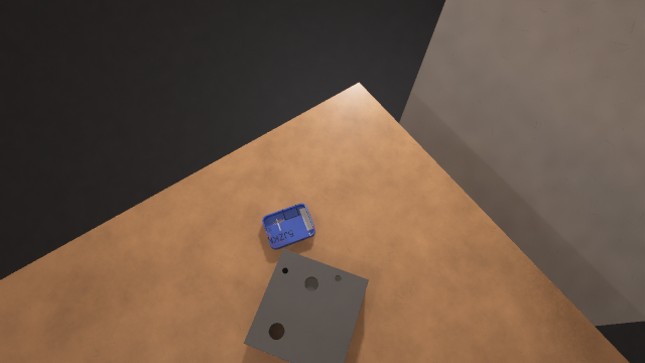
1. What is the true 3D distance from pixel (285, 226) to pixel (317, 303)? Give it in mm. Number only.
140
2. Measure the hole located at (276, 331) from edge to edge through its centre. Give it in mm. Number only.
22
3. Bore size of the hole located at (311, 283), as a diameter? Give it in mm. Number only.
20
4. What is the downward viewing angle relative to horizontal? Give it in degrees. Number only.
64
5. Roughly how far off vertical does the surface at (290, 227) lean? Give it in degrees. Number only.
90
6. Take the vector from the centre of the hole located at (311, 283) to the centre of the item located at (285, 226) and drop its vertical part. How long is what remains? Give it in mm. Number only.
106
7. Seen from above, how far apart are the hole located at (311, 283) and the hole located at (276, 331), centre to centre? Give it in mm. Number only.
79
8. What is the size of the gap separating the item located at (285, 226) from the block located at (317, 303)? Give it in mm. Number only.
11
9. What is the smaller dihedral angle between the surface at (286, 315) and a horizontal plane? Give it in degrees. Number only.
0
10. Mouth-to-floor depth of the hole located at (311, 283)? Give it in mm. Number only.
6
